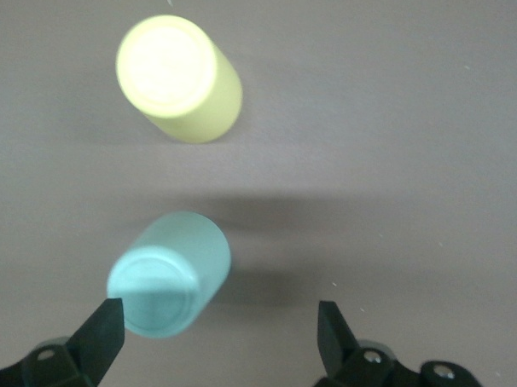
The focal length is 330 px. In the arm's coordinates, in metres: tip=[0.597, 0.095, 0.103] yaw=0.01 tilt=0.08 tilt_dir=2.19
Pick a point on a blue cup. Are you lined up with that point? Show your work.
Blue cup: pixel (172, 270)
Going straight down, the gripper lands at: (238, 255)
Error right in the picture ≈ -0.031 m
Error up in the picture ≈ 0.013 m (as if seen from straight overhead; perspective puts the point's pixel below the landing spot)
Picture right, in the arm's axes = (cos(yaw), sin(yaw)) = (cos(0.01), sin(0.01)) = (1.000, 0.010)
Picture up, in the arm's axes = (-sin(yaw), cos(yaw)) = (-0.010, 1.000)
Move = error right × picture right + error up × picture up = -0.031 × (1.000, 0.010) + 0.013 × (-0.010, 1.000) = (-0.031, 0.013) m
Goal = tip + move = (0.597, 0.095) + (-0.031, 0.013) = (0.566, 0.108) m
Distance to move = √((-0.031)² + 0.013²) = 0.034 m
Lined up (within 0.02 m)? 0.034 ≥ 0.02, so no
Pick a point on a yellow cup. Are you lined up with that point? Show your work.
Yellow cup: pixel (177, 77)
Going straight down, the gripper lands at: (238, 255)
Error right in the picture ≈ -0.026 m
Error up in the picture ≈ 0.121 m
Picture right, in the arm's axes = (cos(yaw), sin(yaw)) = (cos(0.01), sin(0.01)) = (1.000, 0.010)
Picture up, in the arm's axes = (-sin(yaw), cos(yaw)) = (-0.010, 1.000)
Move = error right × picture right + error up × picture up = -0.026 × (1.000, 0.010) + 0.121 × (-0.010, 1.000) = (-0.027, 0.121) m
Goal = tip + move = (0.597, 0.095) + (-0.027, 0.121) = (0.570, 0.216) m
Distance to move = √((-0.027)² + 0.121²) = 0.124 m
Lined up (within 0.02 m)? 0.124 ≥ 0.02, so no
